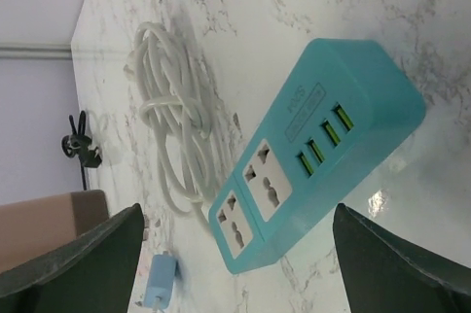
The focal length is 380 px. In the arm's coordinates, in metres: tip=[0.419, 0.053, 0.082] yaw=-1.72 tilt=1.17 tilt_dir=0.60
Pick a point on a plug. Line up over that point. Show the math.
Plug: pixel (161, 282)
Spot straight below the gripper: (331, 199)
Offset right in the image ≈ -0.239 m
Offset up in the image ≈ -0.133 m
Image right, in the arm's axes = (cos(yaw), sin(yaw)) = (cos(-1.72), sin(-1.72)) = (-0.149, -0.989)
Image up, in the arm's axes = (-sin(yaw), cos(yaw)) = (0.989, -0.149)
Move = offset right × image right + offset up × image up = -0.239 × (-0.149, -0.989) + (-0.133) × (0.989, -0.149) = (-0.096, 0.256) m
Target = tip + move = (0.419, 0.053) + (-0.096, 0.256) = (0.323, 0.309) m
Length of the move = √((-0.096)² + 0.256²) = 0.273 m
Lined up before moving (within 0.02 m)? 0.273 ≥ 0.02, so no
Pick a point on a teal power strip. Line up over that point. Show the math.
Teal power strip: pixel (346, 107)
Spot straight below the gripper: (331, 199)
Offset right in the image ≈ 0.020 m
Offset up in the image ≈ 0.041 m
Image right, in the arm's axes = (cos(yaw), sin(yaw)) = (cos(-1.72), sin(-1.72)) = (-0.149, -0.989)
Image up, in the arm's axes = (-sin(yaw), cos(yaw)) = (0.989, -0.149)
Move = offset right × image right + offset up × image up = 0.020 × (-0.149, -0.989) + 0.041 × (0.989, -0.149) = (0.038, -0.026) m
Target = tip + move = (0.419, 0.053) + (0.038, -0.026) = (0.457, 0.027) m
Length of the move = √(0.038² + (-0.026)²) = 0.046 m
Lined up before moving (within 0.02 m)? 0.046 ≥ 0.02, so no
